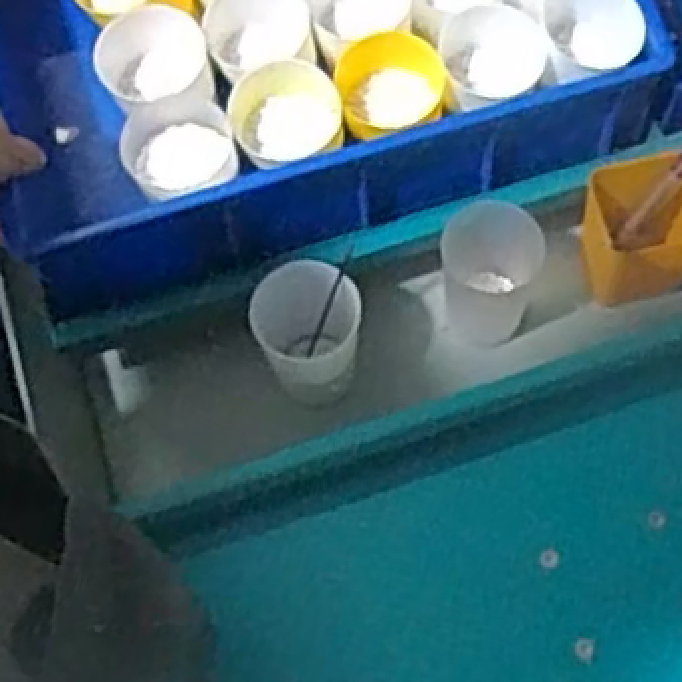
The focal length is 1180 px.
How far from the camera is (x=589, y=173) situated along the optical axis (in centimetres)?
72.5

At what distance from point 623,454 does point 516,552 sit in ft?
0.28

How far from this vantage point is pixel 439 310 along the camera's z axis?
0.79m

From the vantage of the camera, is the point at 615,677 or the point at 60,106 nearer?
the point at 615,677

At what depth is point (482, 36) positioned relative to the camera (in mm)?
702

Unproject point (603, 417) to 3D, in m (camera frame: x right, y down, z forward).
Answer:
(0.156, 0.046, 0.695)

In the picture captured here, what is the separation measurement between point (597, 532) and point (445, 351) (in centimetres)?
17.3

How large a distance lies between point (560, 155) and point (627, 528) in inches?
9.19

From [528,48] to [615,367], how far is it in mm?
199

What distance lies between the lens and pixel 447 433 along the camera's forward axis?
698mm

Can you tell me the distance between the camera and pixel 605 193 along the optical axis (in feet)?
2.38

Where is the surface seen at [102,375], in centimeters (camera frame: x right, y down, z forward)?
(-15.3, 2.2, 78.2)

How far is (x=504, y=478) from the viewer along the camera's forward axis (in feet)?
2.27

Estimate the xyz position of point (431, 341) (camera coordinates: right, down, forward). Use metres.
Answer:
(0.061, 0.001, 0.798)

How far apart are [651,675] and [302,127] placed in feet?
1.22

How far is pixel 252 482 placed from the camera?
68.6 centimetres

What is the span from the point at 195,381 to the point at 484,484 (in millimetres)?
212

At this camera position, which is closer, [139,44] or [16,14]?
[139,44]

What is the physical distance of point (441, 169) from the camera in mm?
709

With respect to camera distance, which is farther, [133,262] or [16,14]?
[16,14]

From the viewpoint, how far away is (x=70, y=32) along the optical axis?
779 millimetres
